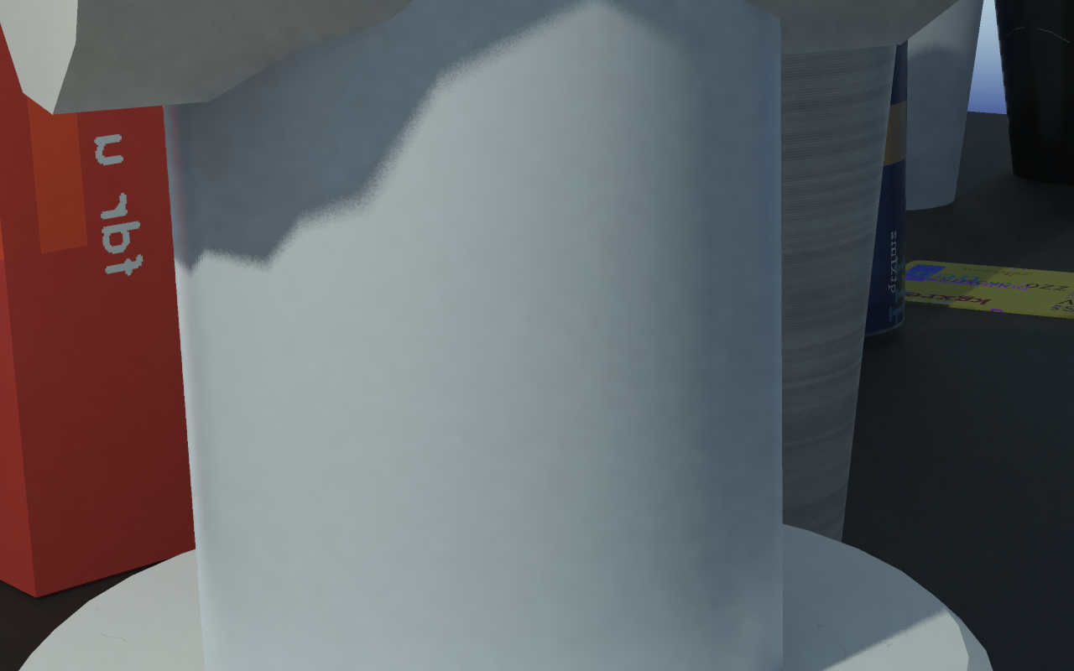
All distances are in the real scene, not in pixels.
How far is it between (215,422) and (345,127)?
4.7 centimetres

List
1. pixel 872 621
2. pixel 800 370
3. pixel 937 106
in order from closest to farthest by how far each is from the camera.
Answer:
pixel 872 621 < pixel 800 370 < pixel 937 106

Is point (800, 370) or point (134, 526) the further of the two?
point (134, 526)

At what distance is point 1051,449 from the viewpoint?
1.658 feet

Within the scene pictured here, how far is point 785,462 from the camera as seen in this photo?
0.420m

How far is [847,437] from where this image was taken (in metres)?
0.433

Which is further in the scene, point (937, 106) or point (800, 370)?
point (937, 106)

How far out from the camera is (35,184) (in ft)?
1.361

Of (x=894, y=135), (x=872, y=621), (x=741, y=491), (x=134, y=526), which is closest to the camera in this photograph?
(x=741, y=491)

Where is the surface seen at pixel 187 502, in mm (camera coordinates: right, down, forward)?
(-72, 35, 451)

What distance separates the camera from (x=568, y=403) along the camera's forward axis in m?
0.262

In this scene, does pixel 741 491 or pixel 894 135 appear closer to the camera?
pixel 741 491

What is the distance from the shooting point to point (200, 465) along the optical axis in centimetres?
29.1

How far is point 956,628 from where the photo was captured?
1.019ft

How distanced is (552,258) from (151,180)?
193mm

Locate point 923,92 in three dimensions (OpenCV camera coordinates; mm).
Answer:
(136, -86, 768)

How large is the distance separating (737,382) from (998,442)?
250 mm

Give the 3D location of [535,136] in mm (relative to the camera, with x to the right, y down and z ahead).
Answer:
(0, -23, 253)

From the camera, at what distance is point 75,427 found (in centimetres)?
43.0

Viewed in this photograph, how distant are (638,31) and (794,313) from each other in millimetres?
162

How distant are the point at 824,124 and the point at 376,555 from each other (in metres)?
0.165

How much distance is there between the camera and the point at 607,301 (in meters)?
0.260

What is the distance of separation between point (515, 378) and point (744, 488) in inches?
1.55
